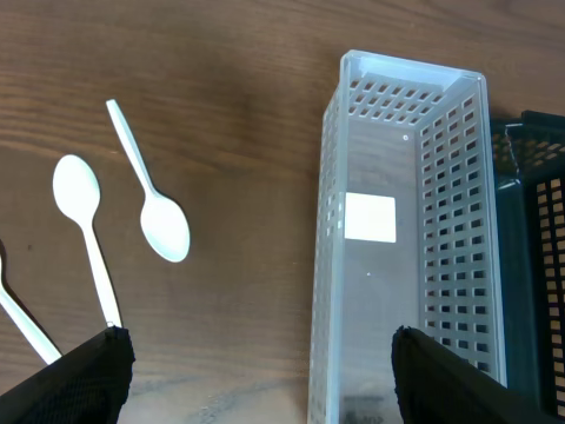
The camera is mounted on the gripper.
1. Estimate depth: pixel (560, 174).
Around 372 millimeters.
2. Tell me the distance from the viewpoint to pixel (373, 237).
Around 376 millimeters.
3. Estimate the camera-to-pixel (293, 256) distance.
Around 357 millimeters.
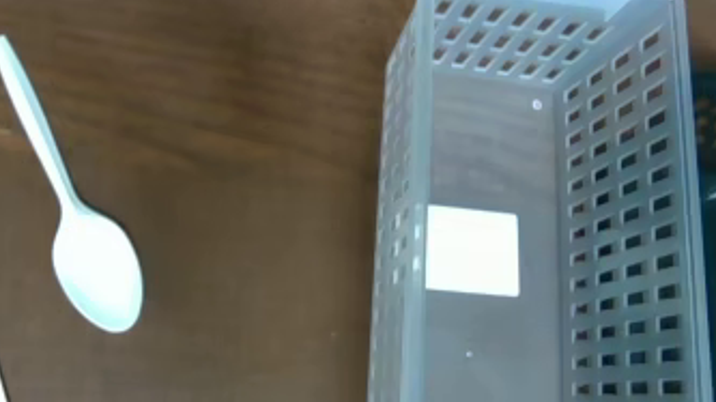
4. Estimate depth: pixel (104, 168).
Around 342 millimeters.
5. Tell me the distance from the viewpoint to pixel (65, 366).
Around 311 millimeters.
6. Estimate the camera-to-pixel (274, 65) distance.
Around 384 millimeters.
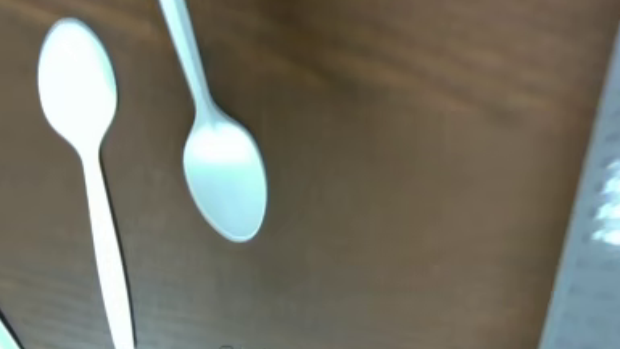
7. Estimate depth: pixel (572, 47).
Around 310 millimeters.
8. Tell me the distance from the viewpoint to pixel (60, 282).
Around 241 millimeters.
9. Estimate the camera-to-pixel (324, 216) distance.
Around 272 millimeters.
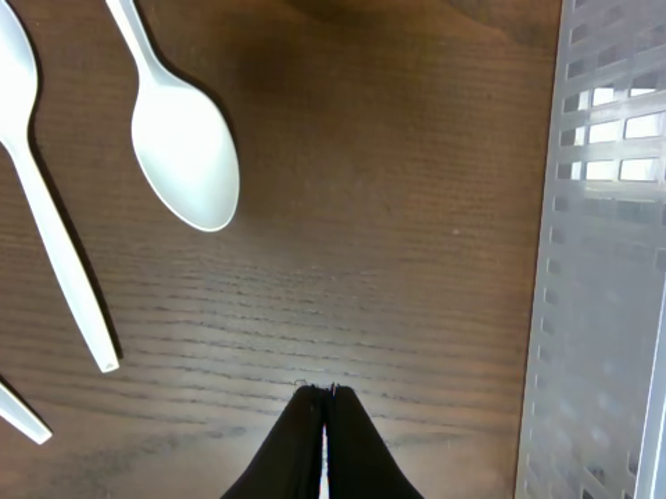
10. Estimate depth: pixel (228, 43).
Around 181 millimeters.
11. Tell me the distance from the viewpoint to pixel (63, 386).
Around 195 millimeters.
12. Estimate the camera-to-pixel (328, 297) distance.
Around 203 millimeters.
